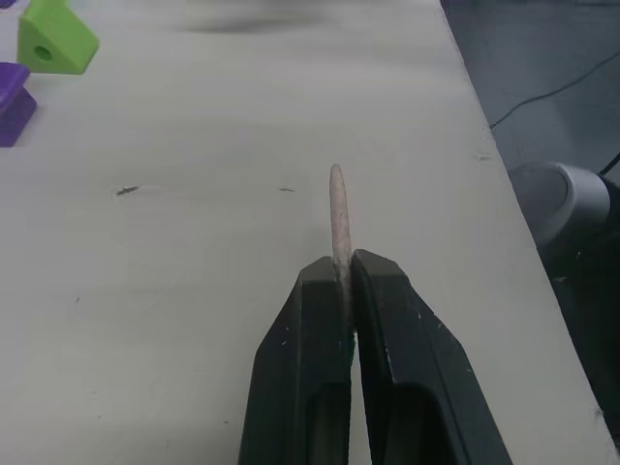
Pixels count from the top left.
In the depth comparison of the spot at (x=401, y=317) and the spot at (x=519, y=276), the closer one is the spot at (x=401, y=317).
The additional distance from the camera to the spot at (x=534, y=332), beyond the spot at (x=380, y=450), is 6cm.
In terms of distance to the camera, between the spot at (x=412, y=37) and the spot at (x=199, y=406) the larger belongs to the spot at (x=412, y=37).
The 3D distance between the spot at (x=412, y=37) and the spot at (x=519, y=276) comes to 17cm.
The scene depth at the spot at (x=590, y=426) is 11cm.
